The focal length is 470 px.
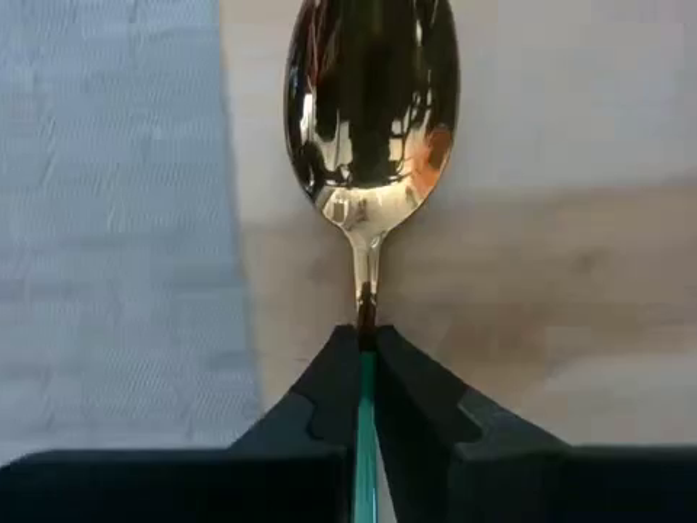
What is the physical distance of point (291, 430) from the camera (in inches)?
2.35

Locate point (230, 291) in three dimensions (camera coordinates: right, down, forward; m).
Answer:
(-0.028, 0.007, 0.110)

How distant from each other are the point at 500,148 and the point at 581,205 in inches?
0.86

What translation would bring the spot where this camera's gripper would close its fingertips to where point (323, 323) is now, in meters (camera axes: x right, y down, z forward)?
(-0.009, -0.005, 0.001)

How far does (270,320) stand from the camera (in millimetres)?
111

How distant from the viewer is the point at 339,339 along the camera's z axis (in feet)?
0.316

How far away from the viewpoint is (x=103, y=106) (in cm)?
10.4

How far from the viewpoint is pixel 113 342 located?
0.112 m

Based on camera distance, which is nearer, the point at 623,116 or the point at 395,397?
the point at 395,397

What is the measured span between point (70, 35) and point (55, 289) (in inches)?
2.34

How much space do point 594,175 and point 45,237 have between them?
0.127m

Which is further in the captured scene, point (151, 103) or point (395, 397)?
point (151, 103)

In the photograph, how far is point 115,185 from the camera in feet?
0.349

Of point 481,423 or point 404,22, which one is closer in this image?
point 481,423

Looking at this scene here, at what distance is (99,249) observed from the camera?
10.8cm

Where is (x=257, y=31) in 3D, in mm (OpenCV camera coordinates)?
(-20, -50, 101)

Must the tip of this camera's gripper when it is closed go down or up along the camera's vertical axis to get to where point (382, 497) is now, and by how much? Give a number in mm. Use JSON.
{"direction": "down", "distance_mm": 35}

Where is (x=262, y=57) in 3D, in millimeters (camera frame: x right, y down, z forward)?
(-19, -45, 102)

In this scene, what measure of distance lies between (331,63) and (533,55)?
0.044 meters

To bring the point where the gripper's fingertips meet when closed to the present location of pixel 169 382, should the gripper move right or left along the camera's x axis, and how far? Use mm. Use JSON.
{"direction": "left", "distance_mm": 47}

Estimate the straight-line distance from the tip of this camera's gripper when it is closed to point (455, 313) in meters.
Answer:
0.023

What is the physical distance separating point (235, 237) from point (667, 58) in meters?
0.100

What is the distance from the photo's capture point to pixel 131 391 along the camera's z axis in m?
0.113

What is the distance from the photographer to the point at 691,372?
11.2 centimetres

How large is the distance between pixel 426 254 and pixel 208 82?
62 millimetres
